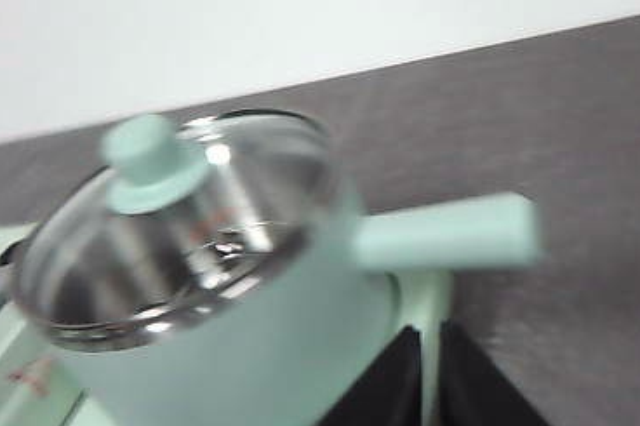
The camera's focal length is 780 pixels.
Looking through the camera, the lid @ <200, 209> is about 0.341 metres away.
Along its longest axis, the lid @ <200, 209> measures 0.151 metres.
